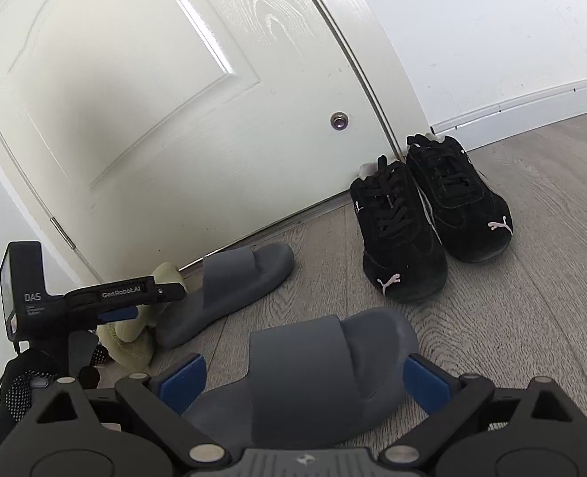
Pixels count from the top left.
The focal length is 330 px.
<question>What's the camera depth reading for the surface at 410,137? In centimeters, please.</question>
<answer>43 cm.</answer>
<question>What's the camera depth reading for the surface at 442,195? In centimeters, please.</question>
<answer>34 cm.</answer>
<question>What's the camera depth reading for the surface at 81,188? In centimeters, please.</question>
<answer>64 cm.</answer>
<question>What's the camera depth reading for the surface at 215,187? In centimeters, please.</question>
<answer>61 cm.</answer>
<question>What's the camera depth reading for the surface at 212,196? In centimeters, please.</question>
<answer>62 cm.</answer>
<question>What's the camera depth reading for the surface at 138,260? In centimeters, please.</question>
<answer>72 cm.</answer>
<question>What's the depth of the surface at 494,440 in this frame? In centimeters, please.</question>
<answer>5 cm.</answer>
<question>Between the surface at 442,195 and the surface at 138,260, what's the distance? In centimeters, please.</question>
<answer>67 cm.</answer>
